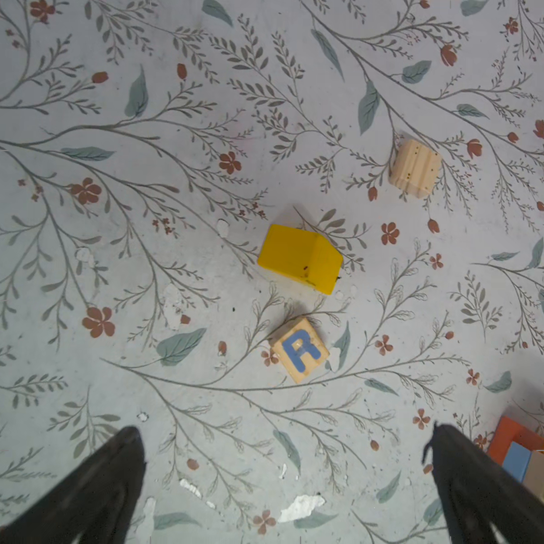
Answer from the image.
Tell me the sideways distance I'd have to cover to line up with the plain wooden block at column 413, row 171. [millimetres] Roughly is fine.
right 93 millimetres
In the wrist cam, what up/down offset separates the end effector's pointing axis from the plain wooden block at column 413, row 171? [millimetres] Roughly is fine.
up 47 millimetres
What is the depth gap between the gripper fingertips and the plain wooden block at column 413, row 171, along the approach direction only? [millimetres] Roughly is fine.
about 169 millimetres
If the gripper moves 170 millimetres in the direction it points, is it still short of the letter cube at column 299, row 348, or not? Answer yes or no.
no
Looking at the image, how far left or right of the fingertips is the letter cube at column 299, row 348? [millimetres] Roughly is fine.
right 7 millimetres
